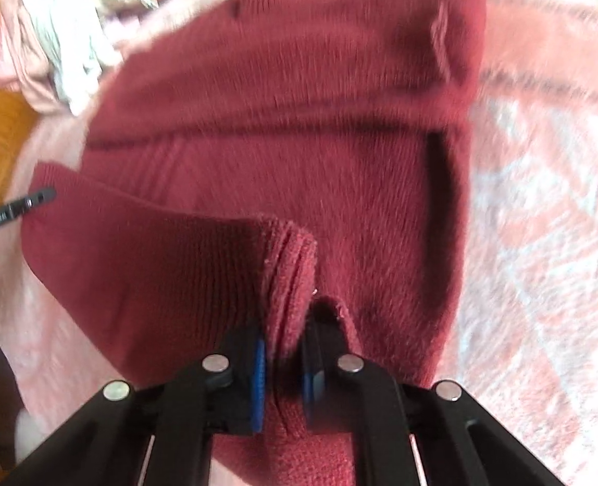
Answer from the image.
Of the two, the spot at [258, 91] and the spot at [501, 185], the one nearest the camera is the spot at [501, 185].
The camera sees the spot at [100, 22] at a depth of 408 millimetres.
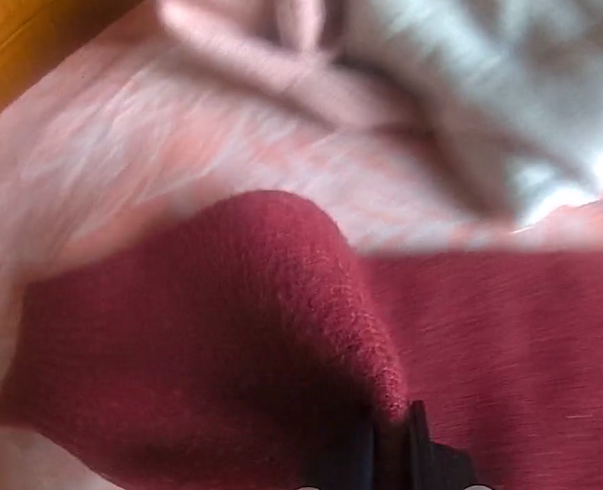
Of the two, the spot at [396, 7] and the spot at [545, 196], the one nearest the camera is the spot at [545, 196].
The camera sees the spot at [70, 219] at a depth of 223 millimetres.
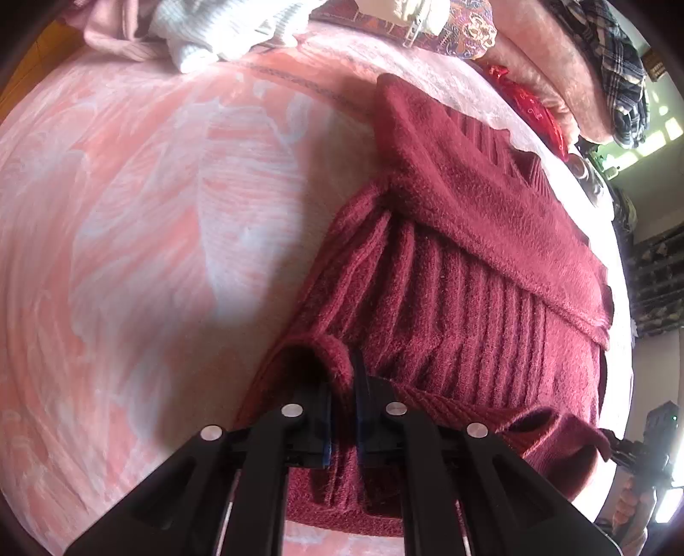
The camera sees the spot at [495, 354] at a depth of 167 millimetres.
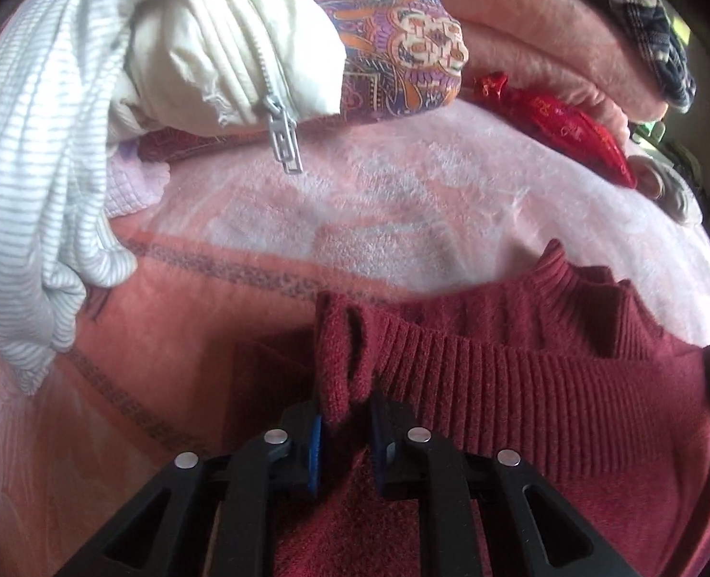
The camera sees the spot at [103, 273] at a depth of 150 millimetres.
